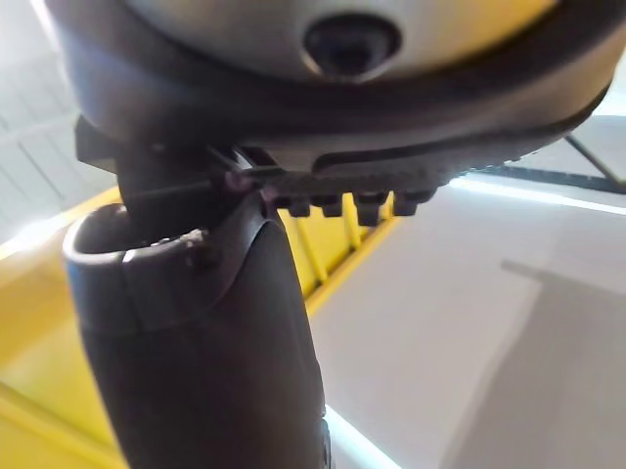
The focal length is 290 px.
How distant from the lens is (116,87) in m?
0.043

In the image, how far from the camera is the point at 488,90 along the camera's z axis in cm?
4.5

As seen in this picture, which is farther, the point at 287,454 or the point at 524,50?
the point at 287,454

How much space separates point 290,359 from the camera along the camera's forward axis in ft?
0.207

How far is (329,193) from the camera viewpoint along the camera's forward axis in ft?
0.230

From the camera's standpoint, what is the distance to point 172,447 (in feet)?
0.171

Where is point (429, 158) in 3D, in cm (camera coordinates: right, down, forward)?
(2.1, -1.6, 5.7)

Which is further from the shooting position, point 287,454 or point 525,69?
point 287,454

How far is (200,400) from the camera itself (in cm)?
5.2

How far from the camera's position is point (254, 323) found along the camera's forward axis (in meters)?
0.056

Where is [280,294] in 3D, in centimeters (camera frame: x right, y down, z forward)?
(-0.8, 1.2, 6.1)

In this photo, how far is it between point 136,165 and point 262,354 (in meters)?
0.041

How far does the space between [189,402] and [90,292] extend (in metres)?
0.024

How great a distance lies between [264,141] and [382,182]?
28 mm

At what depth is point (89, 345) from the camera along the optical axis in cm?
4.8

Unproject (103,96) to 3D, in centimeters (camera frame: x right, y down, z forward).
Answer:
(-3.2, -2.1, 4.4)

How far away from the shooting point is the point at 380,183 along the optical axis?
6.5cm

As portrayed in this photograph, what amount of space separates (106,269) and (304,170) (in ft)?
0.124

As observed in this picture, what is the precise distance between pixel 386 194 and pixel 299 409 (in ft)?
0.188

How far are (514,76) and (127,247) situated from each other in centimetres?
6.8
